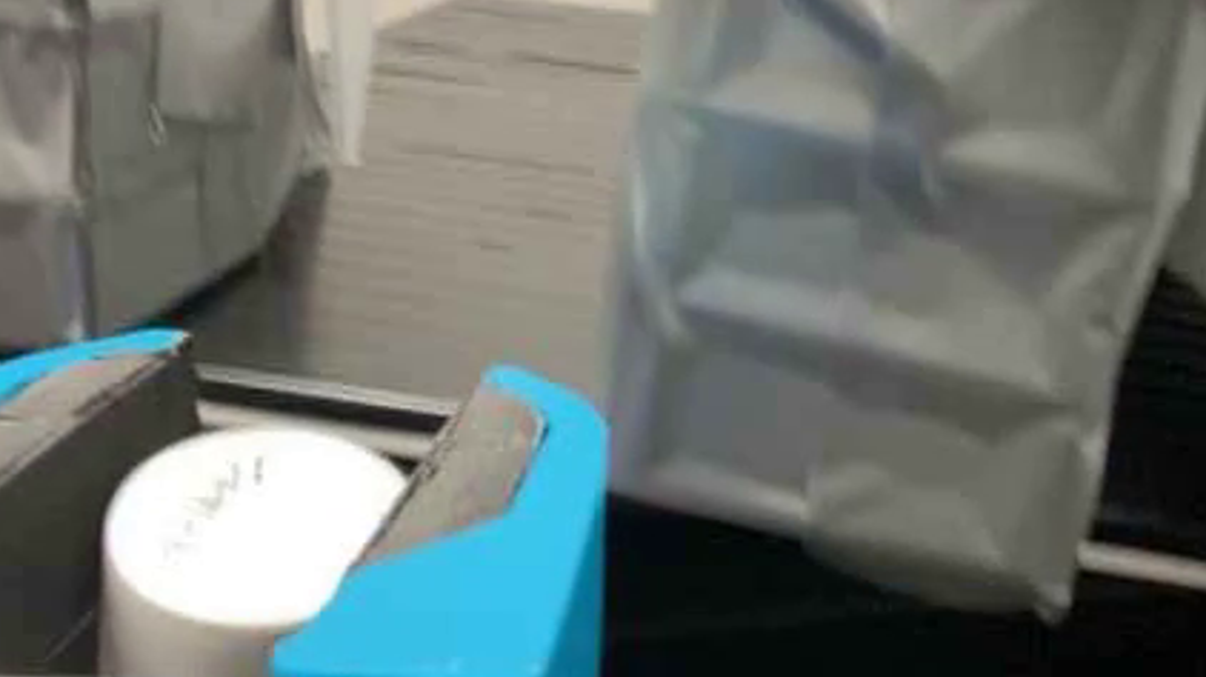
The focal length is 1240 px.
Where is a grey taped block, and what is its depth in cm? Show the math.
Location: (915, 264)
Edge pixels: (643, 67), (1172, 222)
Span in the image = √((1172 − 643)² + (222 − 67)²) = 551 px
Real span ≈ 8.6 cm
Distance = focal length × real span ÷ span in the image = 1240 × 8.6 ÷ 551 = 19.4 cm
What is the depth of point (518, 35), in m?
0.63
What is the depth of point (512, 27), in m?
0.65
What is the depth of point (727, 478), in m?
0.23
